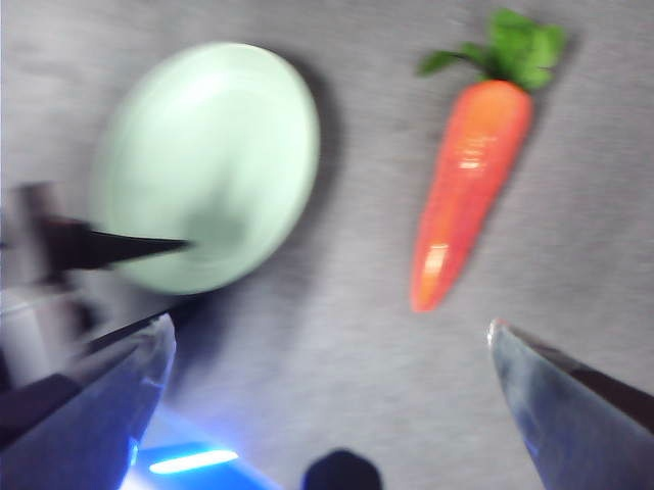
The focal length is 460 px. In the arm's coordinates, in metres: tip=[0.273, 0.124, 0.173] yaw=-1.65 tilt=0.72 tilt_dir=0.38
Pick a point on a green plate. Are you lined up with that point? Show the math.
Green plate: at (207, 162)
Going straight down, the gripper lands at: (429, 352)
Gap right in the image ~ -0.174 m
Gap up in the image ~ 0.152 m
Image right, in the arm's axes = (cos(yaw), sin(yaw)) = (cos(-1.65), sin(-1.65)) = (-0.079, -0.997)
Image up, in the arm's axes = (-sin(yaw), cos(yaw)) = (0.997, -0.079)
Move = gap right * image right + gap up * image up = -0.174 * (-0.079, -0.997) + 0.152 * (0.997, -0.079) = (0.165, 0.161) m
Target = tip + move = (0.273, 0.124) + (0.165, 0.161) = (0.438, 0.285) m
Length of the move = sqrt(0.165**2 + 0.161**2) = 0.231 m
Lined up (within 0.02 m)? 0.231 >= 0.02, so no
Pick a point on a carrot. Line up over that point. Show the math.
Carrot: at (488, 123)
Going straight down, the gripper lands at: (429, 352)
Gap right in the image ~ 0.045 m
Gap up in the image ~ 0.125 m
Image right, in the arm's axes = (cos(yaw), sin(yaw)) = (cos(-1.65), sin(-1.65)) = (-0.079, -0.997)
Image up, in the arm's axes = (-sin(yaw), cos(yaw)) = (0.997, -0.079)
Move = gap right * image right + gap up * image up = 0.045 * (-0.079, -0.997) + 0.125 * (0.997, -0.079) = (0.121, -0.055) m
Target = tip + move = (0.273, 0.124) + (0.121, -0.055) = (0.394, 0.069) m
Length of the move = sqrt(0.121**2 + (-0.055)**2) = 0.133 m
Lined up already (within 0.02 m)? 0.133 >= 0.02, so no
